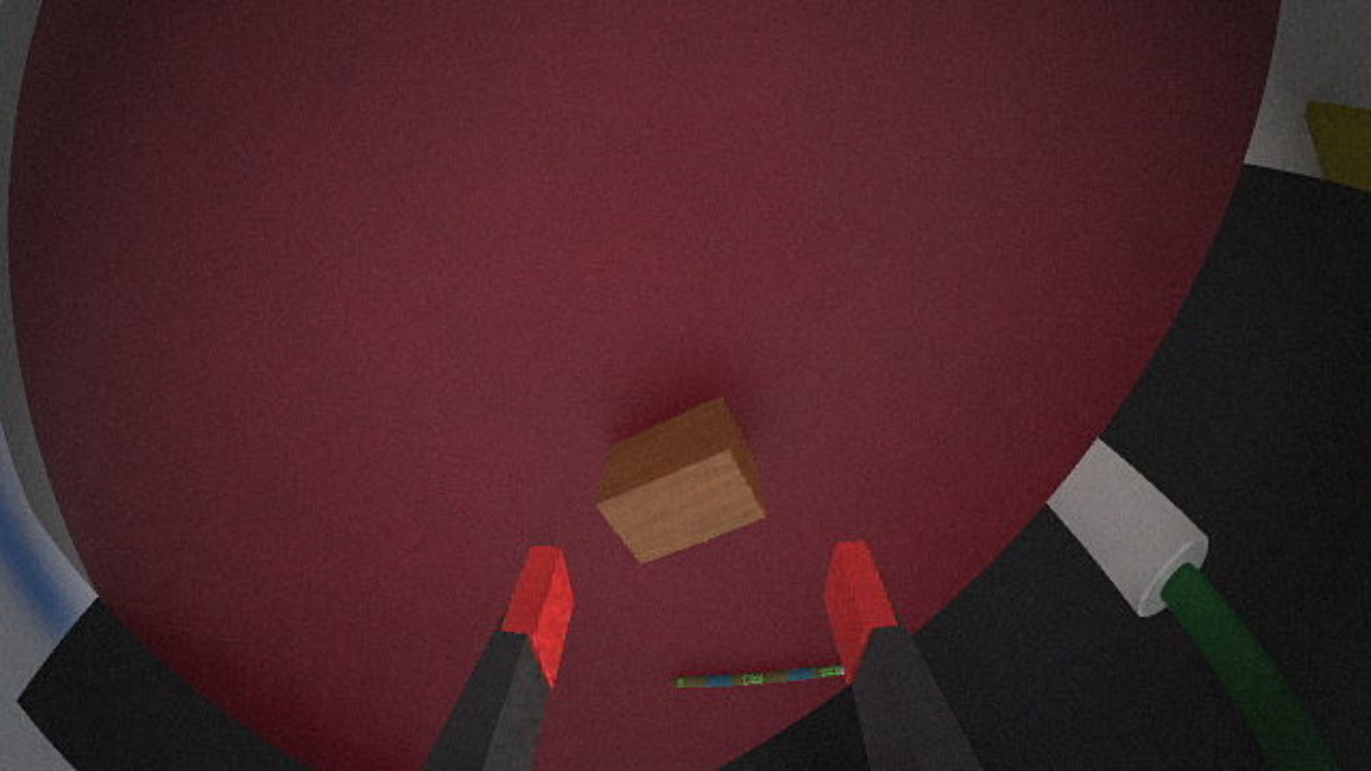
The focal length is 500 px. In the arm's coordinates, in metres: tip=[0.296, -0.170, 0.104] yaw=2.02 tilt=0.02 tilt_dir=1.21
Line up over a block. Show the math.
Block: pixel (680, 482)
Where the gripper would land: (693, 397)
Gap right in the image ~ -0.005 m
Gap up in the image ~ -0.012 m
Image right, in the arm's axes = (cos(yaw), sin(yaw)) = (cos(2.02), sin(2.02)) = (-0.434, 0.901)
Image up, in the arm's axes = (-sin(yaw), cos(yaw)) = (-0.901, -0.434)
Move = gap right * image right + gap up * image up = -0.005 * (-0.434, 0.901) + (-0.012) * (-0.901, -0.434) = (0.013, 0.001) m
Goal = tip + move = (0.296, -0.170) + (0.013, 0.001) = (0.309, -0.169) m
Length of the move = sqrt(0.013**2 + 0.001**2) = 0.013 m
Already lined up (within 0.02 m)? 0.013 < 0.02, so yes
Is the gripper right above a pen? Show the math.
Pen: pixel (757, 677)
Where the gripper would land: (693, 397)
Gap right in the image ~ 0.036 m
Gap up in the image ~ -0.192 m
Image right, in the arm's axes = (cos(yaw), sin(yaw)) = (cos(2.02), sin(2.02)) = (-0.434, 0.901)
Image up, in the arm's axes = (-sin(yaw), cos(yaw)) = (-0.901, -0.434)
Move = gap right * image right + gap up * image up = 0.036 * (-0.434, 0.901) + (-0.192) * (-0.901, -0.434) = (0.157, 0.116) m
Goal = tip + move = (0.296, -0.170) + (0.157, 0.116) = (0.453, -0.054) m
Length of the move = sqrt(0.157**2 + 0.116**2) = 0.195 m
Lined up (within 0.02 m)? 0.195 >= 0.02, so no
